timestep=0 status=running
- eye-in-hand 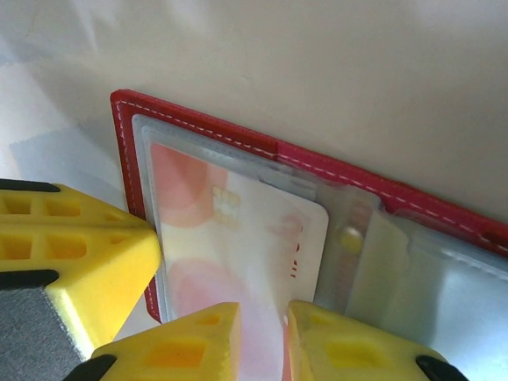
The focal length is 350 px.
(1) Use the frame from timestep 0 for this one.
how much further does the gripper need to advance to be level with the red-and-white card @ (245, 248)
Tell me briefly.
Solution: 1.0 centimeters in the pointing direction.
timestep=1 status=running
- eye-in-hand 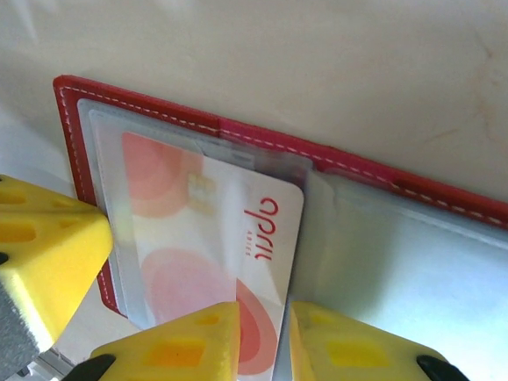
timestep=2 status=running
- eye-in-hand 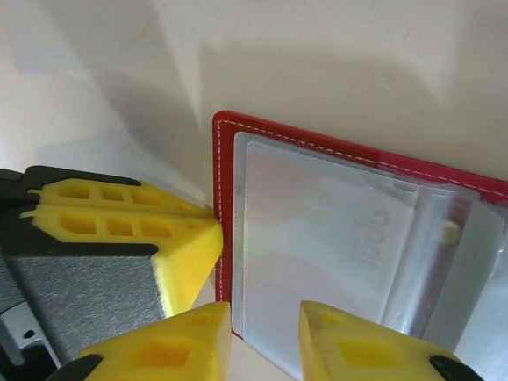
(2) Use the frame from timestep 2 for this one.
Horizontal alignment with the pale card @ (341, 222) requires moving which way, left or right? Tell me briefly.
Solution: Hmm, right.
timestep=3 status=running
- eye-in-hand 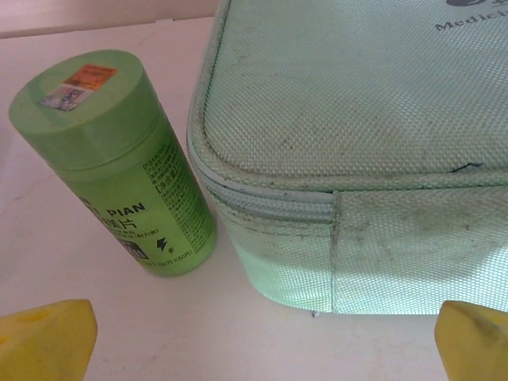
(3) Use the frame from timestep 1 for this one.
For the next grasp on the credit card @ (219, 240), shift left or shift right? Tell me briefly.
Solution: My answer: left.
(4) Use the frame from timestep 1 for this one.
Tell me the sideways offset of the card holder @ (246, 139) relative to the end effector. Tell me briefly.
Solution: Just about 0.5 centimeters to the left.
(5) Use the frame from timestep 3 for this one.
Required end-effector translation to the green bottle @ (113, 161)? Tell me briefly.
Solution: 5.5 centimeters to the left, 2.8 centimeters up and 4.6 centimeters forward.
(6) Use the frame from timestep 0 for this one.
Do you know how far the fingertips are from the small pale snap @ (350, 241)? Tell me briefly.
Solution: roughly 3.5 centimeters
